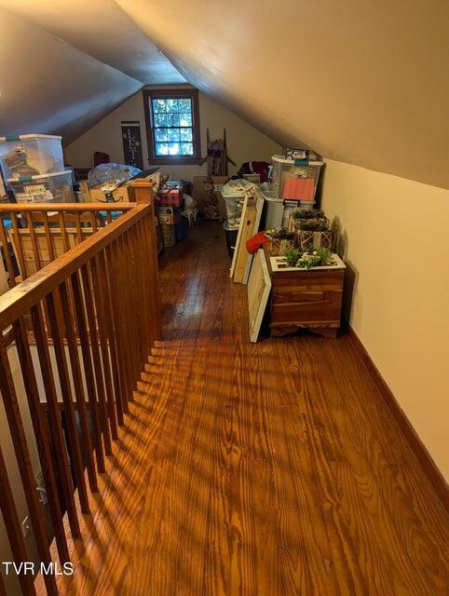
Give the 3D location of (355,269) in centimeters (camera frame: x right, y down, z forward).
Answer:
(83, -18, 260)

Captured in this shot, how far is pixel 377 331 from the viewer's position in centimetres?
217

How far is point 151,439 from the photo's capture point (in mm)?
1846

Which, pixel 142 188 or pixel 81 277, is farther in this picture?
pixel 142 188

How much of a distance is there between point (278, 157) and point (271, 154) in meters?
3.25

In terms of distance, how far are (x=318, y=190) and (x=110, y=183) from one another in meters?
2.22

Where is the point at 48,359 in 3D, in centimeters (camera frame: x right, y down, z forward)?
(-50, 18, 117)

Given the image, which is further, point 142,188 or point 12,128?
point 12,128

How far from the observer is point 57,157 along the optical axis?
13.8 ft

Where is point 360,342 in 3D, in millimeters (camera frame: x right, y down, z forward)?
(814, 264, 2459)

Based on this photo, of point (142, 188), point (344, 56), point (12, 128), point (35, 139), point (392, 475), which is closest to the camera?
point (344, 56)

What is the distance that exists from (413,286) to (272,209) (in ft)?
7.00

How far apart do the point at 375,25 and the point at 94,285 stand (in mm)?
1245

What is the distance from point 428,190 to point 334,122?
447mm

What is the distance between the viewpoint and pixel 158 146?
22.4 ft

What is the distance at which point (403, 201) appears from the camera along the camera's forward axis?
1.83 m

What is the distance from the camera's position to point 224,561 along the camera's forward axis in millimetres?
1316

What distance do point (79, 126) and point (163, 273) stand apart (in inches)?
137

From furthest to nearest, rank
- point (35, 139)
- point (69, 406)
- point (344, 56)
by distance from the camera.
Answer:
1. point (35, 139)
2. point (69, 406)
3. point (344, 56)

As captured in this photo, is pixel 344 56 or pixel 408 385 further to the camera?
pixel 408 385

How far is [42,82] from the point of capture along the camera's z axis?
399 centimetres

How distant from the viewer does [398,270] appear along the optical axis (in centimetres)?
190

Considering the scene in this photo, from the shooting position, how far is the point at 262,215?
381 cm
